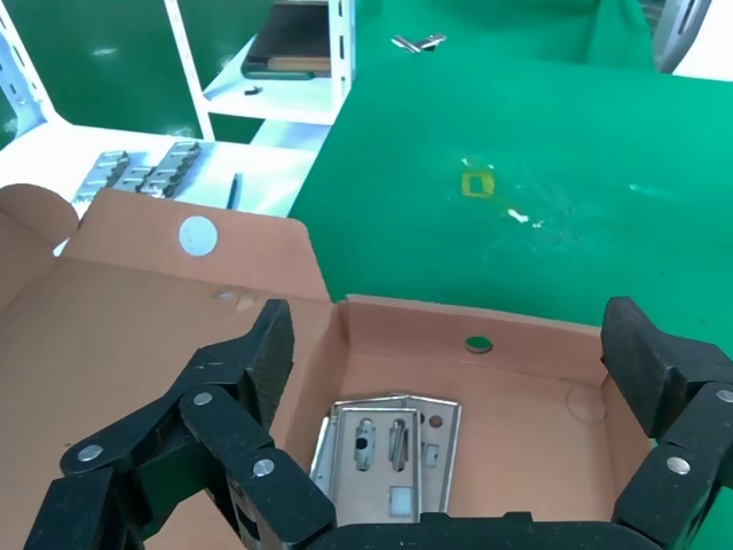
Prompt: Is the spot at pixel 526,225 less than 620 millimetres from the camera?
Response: yes

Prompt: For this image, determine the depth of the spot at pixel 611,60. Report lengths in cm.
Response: 103.2 centimetres

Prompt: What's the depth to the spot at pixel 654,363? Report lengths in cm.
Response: 11.8 centimetres

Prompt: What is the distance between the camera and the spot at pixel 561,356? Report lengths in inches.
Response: 12.1 inches

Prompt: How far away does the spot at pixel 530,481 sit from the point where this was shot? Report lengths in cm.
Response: 27.7 centimetres

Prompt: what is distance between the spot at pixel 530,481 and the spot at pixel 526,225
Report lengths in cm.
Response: 22.8 centimetres

